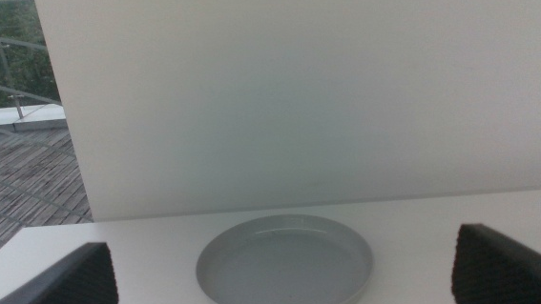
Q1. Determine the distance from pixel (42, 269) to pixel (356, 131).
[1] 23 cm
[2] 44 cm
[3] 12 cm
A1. [2] 44 cm

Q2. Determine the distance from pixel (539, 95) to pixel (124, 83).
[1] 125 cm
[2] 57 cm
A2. [2] 57 cm

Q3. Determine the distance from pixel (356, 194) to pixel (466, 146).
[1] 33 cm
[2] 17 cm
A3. [2] 17 cm

